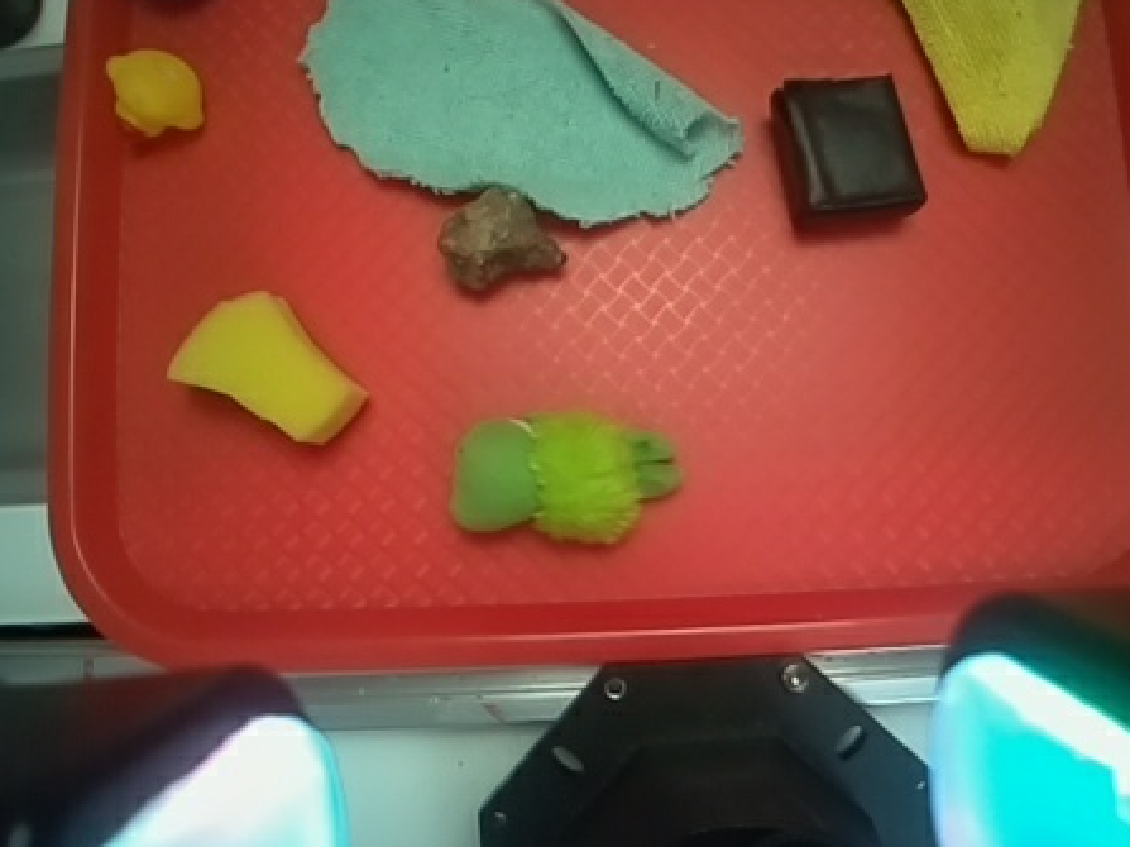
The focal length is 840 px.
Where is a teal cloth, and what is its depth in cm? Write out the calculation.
Location: (494, 87)
Opposite edges: (312, 29), (721, 169)
Size in the image = √((721 − 312)² + (169 − 29)²) = 432 px
Actual size ≈ 16.0 cm
Depth = focal length × actual size ÷ size in the image = 840 × 16.0 ÷ 432 = 31.1 cm
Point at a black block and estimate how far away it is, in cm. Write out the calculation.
Location: (853, 147)
Opposite edges: (836, 79), (858, 217)
Size in the image = √((858 − 836)² + (217 − 79)²) = 140 px
Actual size ≈ 4.8 cm
Depth = focal length × actual size ÷ size in the image = 840 × 4.8 ÷ 140 = 28.8 cm
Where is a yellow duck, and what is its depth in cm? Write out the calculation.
Location: (155, 89)
Opposite edges: (115, 103), (198, 81)
Size in the image = √((198 − 115)² + (103 − 81)²) = 86 px
Actual size ≈ 2.9 cm
Depth = focal length × actual size ÷ size in the image = 840 × 2.9 ÷ 86 = 28.3 cm
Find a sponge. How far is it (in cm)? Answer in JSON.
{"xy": [266, 365], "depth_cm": 27.2}
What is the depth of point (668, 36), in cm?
30.6
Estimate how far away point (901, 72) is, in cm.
30.8
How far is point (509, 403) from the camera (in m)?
0.293
